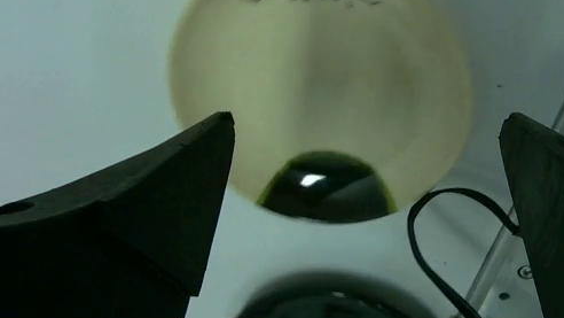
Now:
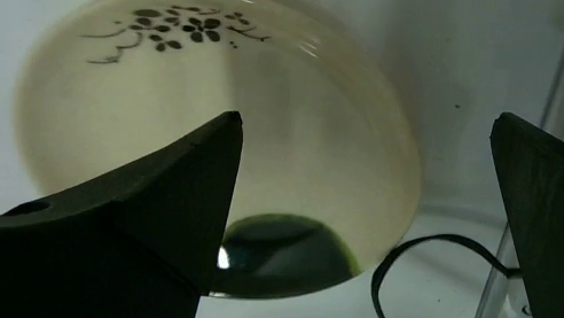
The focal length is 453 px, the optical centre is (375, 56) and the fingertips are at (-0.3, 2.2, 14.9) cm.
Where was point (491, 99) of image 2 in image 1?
[523, 86]
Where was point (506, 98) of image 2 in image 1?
[534, 87]
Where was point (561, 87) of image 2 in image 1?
out of view
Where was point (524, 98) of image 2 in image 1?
[551, 87]
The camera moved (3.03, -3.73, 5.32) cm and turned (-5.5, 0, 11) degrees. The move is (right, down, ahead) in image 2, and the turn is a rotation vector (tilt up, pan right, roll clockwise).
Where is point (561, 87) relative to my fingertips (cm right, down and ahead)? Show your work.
Same point in image 1: out of view, so can't triangulate
Depth by eye ≈ 15.6 cm
Right of the camera = (x - centre x) * depth / focal length = (561 - 375) * 15.6 / 453 = 6.4 cm
Down from the camera = (y - centre y) * depth / focal length = (87 - 56) * 15.6 / 453 = 1.1 cm
Offset = (right, down, depth) - fingertips = (6.4, 1.1, 15.6) - (-0.3, 2.2, 14.9) = (6.7, -1.1, 0.7) cm
Between the fingers? no
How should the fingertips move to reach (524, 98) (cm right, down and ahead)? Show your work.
Same point in image 1: (551, 87)
Lens distortion: small
Corrected for the turn = (551, 87) rotated by (5.5, 0, -11) degrees = (550, 10)
Disparity in y = 10 - 98 = -88 px
Pixels from centre = 10 - 56 = -46 px
Depth = (focal length * move down - pixels from centre * move ahead) / disparity = (453 * (-3.73) - (-46) * 5.32) / (-88) = (-1689.69 - (-244.72)) / (-88) = -1444.97 / (-88) = 16.4 cm
Right of the camera = (x - centre x) * depth / focal length = (524 - 375) * 16.4 / 453 = 5.4 cm
Down from the camera = (y - centre y) * depth / focal length = (98 - 56) * 16.4 / 453 = 1.5 cm
Offset = (right, down, depth) - fingertips = (5.4, 1.5, 16.4) - (-0.3, 2.2, 14.9) = (5.7, -0.7, 1.5) cm
Between the fingers? no
